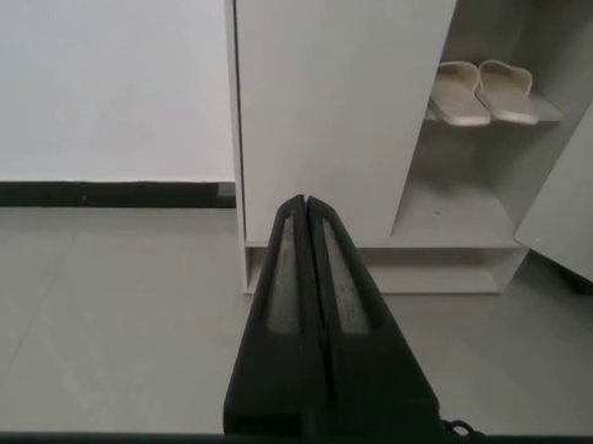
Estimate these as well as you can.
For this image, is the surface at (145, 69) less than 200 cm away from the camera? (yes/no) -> Yes.
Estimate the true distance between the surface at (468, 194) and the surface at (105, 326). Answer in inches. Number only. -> 28.3
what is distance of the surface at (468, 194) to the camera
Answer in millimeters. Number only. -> 806
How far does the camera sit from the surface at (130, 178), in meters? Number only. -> 0.878
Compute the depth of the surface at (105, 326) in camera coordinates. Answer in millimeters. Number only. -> 692
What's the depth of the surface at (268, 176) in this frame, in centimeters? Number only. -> 56.9
